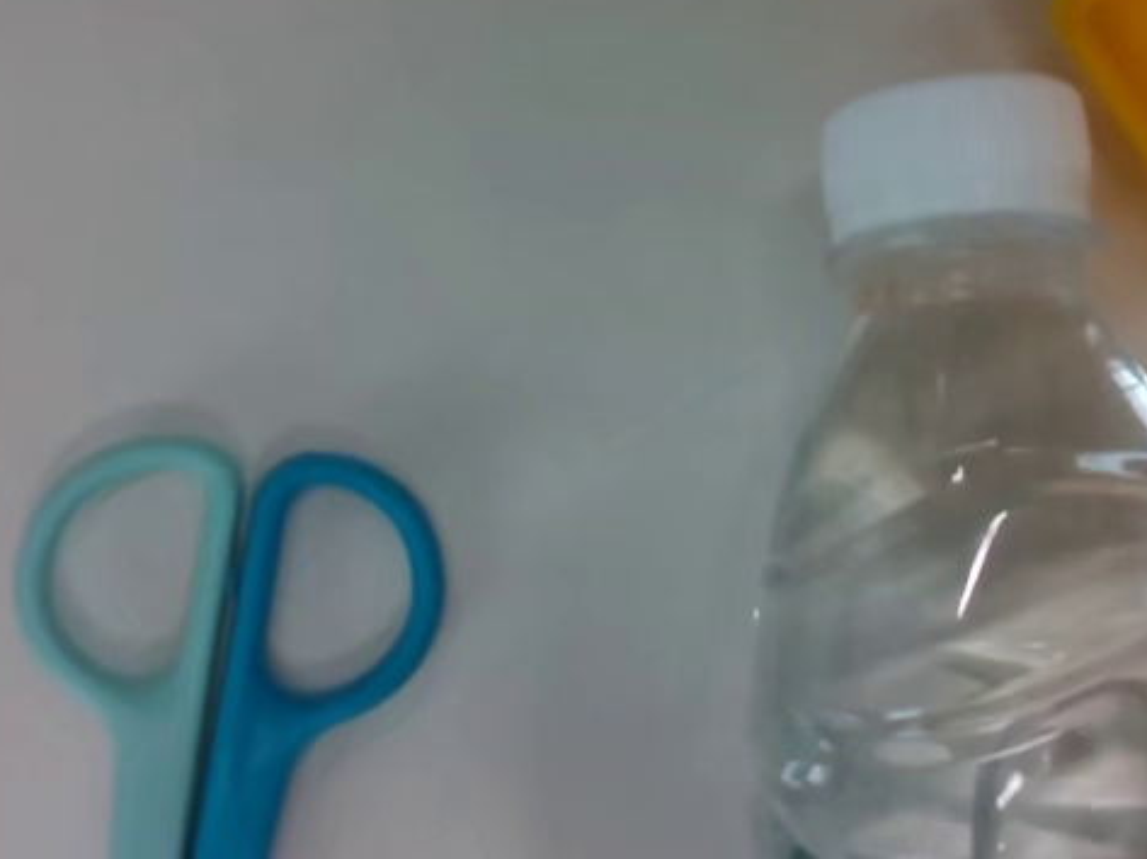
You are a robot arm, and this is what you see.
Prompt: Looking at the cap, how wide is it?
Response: Looks like 1.7 cm.

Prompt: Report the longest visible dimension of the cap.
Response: Best guess, 3.3 cm.

